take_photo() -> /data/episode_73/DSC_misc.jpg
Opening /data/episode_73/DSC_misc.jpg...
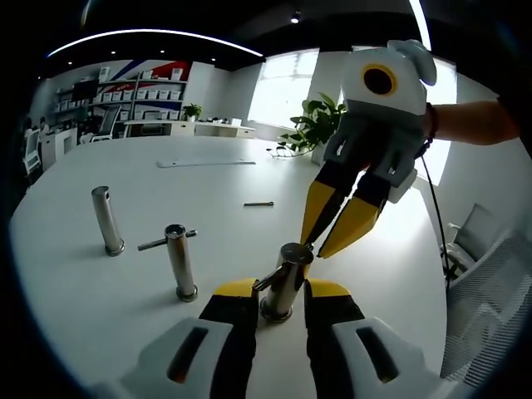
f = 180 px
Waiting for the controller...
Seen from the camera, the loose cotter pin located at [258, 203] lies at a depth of 284 mm.
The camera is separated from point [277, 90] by 3387 mm.
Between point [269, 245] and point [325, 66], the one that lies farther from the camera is point [325, 66].
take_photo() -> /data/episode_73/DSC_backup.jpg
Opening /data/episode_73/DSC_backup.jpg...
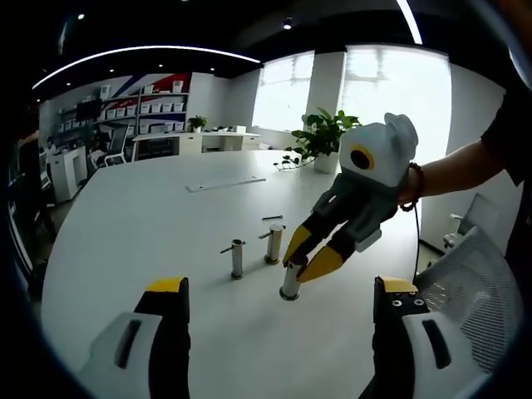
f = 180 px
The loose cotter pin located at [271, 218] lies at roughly 408 mm from the camera.
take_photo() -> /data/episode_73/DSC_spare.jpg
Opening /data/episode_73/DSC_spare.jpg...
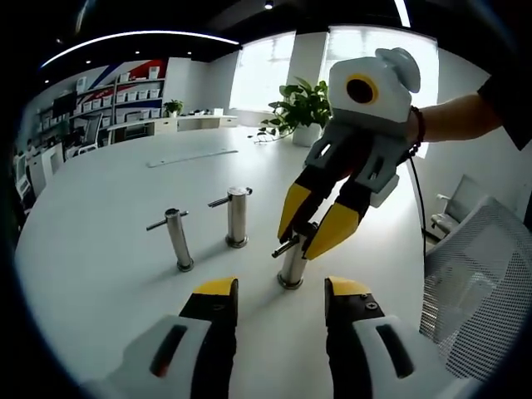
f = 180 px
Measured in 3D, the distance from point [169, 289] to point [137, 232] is 102 mm.
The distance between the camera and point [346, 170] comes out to 152 mm.
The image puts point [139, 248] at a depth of 149 mm.
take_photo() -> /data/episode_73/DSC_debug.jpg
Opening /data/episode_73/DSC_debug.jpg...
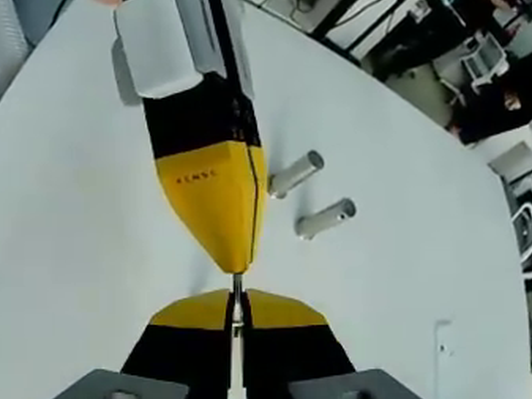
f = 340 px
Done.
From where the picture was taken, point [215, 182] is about 98 mm away.
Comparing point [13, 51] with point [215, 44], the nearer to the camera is point [215, 44].
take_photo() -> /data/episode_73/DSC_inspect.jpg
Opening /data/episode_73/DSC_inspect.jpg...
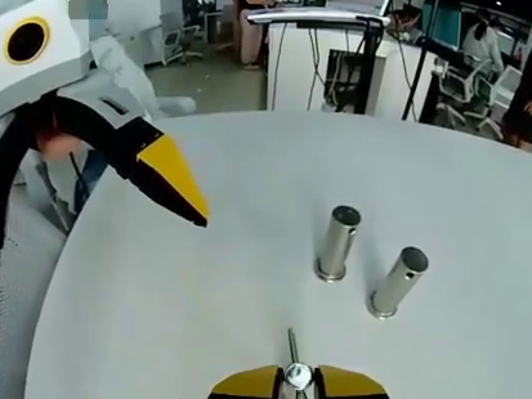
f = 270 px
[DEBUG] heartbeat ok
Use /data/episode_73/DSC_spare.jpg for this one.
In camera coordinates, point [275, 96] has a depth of 3012 mm.
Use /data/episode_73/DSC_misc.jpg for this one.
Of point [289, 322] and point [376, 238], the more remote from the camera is point [376, 238].
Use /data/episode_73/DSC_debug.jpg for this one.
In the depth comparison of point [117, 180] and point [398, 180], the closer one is point [117, 180].
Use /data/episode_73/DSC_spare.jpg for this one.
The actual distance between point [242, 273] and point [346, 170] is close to 139 mm.
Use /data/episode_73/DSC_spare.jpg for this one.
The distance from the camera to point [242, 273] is 158 mm.
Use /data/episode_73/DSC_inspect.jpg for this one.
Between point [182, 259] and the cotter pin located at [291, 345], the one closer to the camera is the cotter pin located at [291, 345].
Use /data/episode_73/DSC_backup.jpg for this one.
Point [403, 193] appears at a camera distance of 173 mm.
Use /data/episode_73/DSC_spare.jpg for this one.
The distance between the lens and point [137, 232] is 168 mm.
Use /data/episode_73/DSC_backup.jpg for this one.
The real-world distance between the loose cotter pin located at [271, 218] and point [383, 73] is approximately 2855 mm.
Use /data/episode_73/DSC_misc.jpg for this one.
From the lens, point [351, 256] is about 208 mm away.
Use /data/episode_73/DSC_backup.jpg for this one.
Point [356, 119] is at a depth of 769 mm.
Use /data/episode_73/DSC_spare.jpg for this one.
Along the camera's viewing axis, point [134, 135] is 2490 mm out.
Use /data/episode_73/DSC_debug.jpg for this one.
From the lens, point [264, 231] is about 316 mm away.
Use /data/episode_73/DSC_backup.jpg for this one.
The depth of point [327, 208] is 195 mm.
